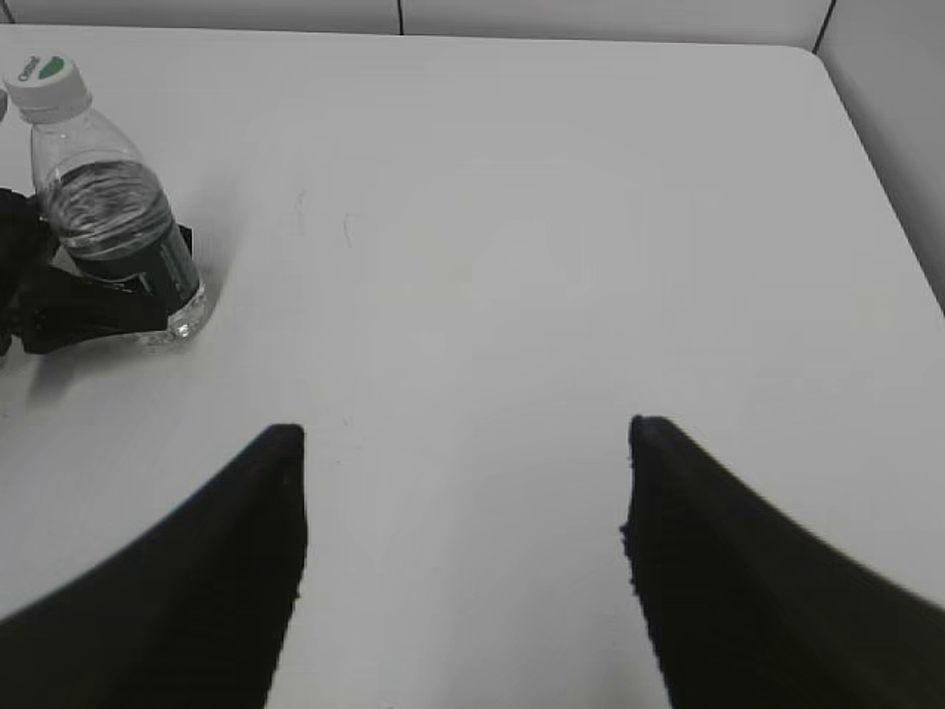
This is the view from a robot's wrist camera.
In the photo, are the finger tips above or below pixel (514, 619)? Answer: Above
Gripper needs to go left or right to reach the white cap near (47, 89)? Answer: Left
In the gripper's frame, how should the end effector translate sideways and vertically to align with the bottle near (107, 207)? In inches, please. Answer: Left: 7.1 inches; down: 1.0 inches
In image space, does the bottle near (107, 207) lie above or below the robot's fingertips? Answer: Above
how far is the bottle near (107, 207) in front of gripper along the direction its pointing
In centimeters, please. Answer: Around 27.0 centimeters
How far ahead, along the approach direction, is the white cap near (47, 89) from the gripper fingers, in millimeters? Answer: Around 259 millimeters
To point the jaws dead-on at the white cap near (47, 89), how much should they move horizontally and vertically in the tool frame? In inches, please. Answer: Left: 7.5 inches; up: 1.3 inches
